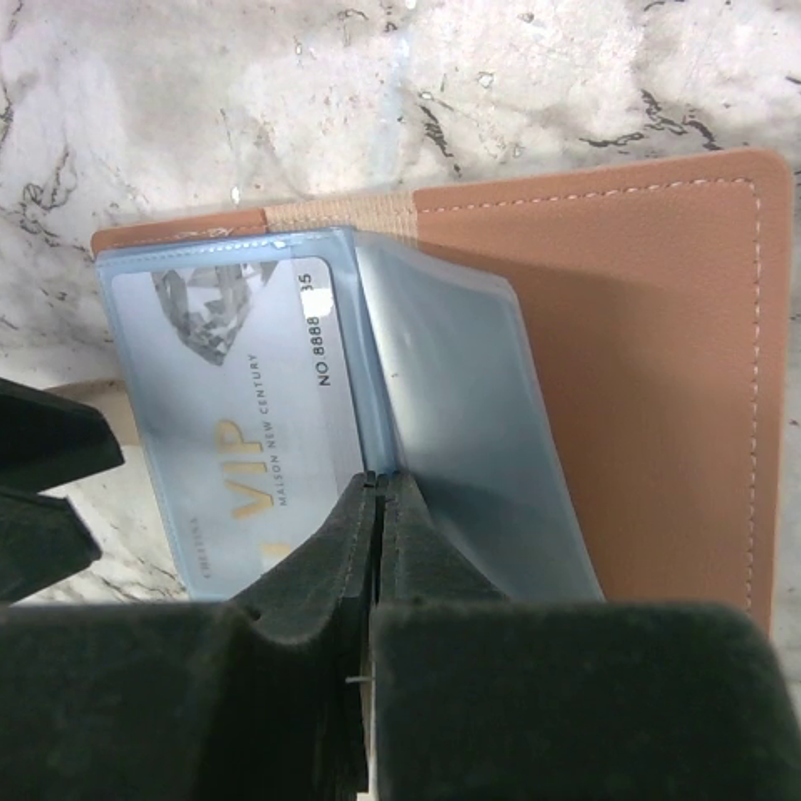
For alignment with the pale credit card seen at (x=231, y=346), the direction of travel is left.
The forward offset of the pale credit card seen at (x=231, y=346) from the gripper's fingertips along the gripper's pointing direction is 0.023 meters.
